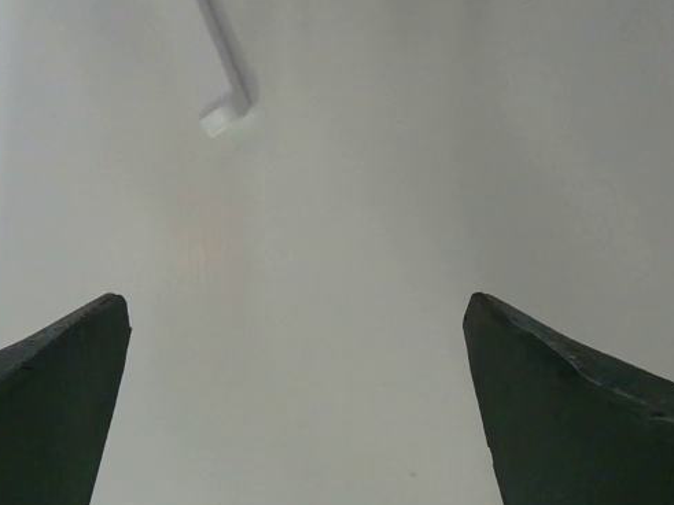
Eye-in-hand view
Could you estimate how far the spot at pixel [151, 229] is from the camera? No need to be exact. Don't use digits.
Answer: four hundred twelve millimetres
In the actual world, the spot at pixel [387, 137] is how far from the spot at pixel [505, 294]? No need to be exact. Don't use digits.
Answer: one hundred seventeen millimetres
Say the depth of the spot at pixel [387, 137]. No need to be exact. Don't use digits.
Answer: three hundred sixty-three millimetres
The spot at pixel [169, 232] or the spot at pixel [551, 24], which one's closer?
Answer: the spot at pixel [551, 24]
Distance between the spot at pixel [169, 232] and the spot at pixel [151, 229] please
No need to be exact. Don't use digits.
Answer: sixteen millimetres
The spot at pixel [240, 203] is how far from the spot at pixel [551, 24]? No need to be exact. Don't use digits.
Answer: two hundred sixteen millimetres
From this vantage point, how far off is the spot at pixel [240, 203]? No need to be exact. Don't use digits.
Answer: three hundred ninety millimetres
